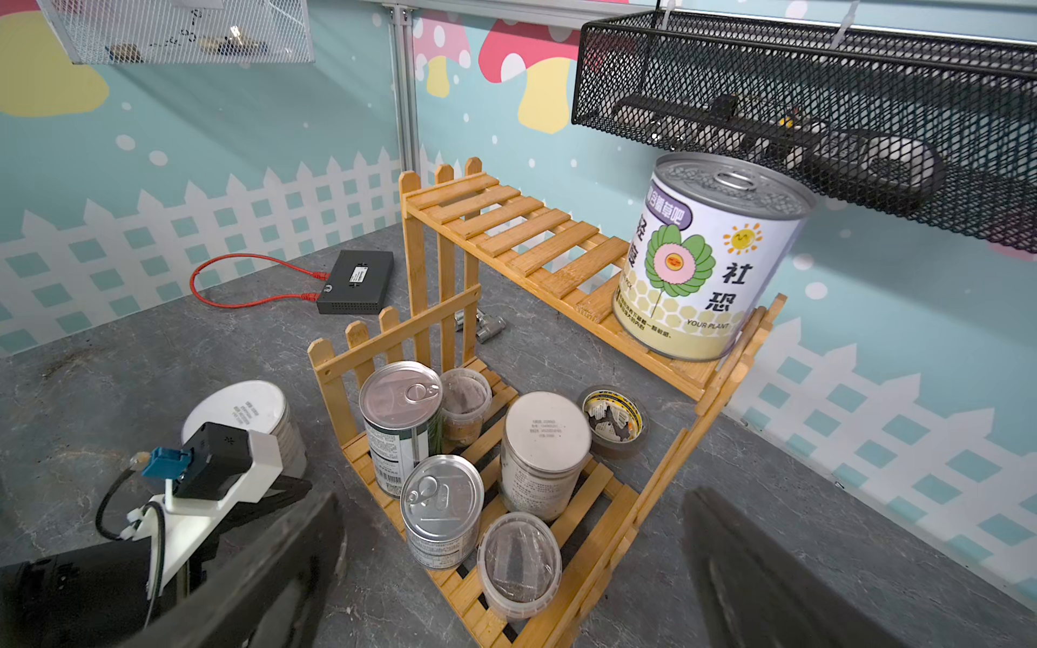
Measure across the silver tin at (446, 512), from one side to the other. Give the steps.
Physical size ≈ 7.1 cm
Edge pixels: (402, 512), (480, 512)
Apparent size = 480 - 402 = 78 px
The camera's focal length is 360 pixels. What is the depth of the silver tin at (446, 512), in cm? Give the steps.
Distance from the camera = focal length * physical size / apparent size = 360 * 7.1 / 78 = 32.8 cm
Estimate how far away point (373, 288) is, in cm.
64.5
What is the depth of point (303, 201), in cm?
74.7
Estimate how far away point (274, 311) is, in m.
0.611
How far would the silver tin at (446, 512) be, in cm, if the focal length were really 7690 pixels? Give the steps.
Distance from the camera = focal length * physical size / apparent size = 7690 * 7.1 / 78 = 700.0 cm
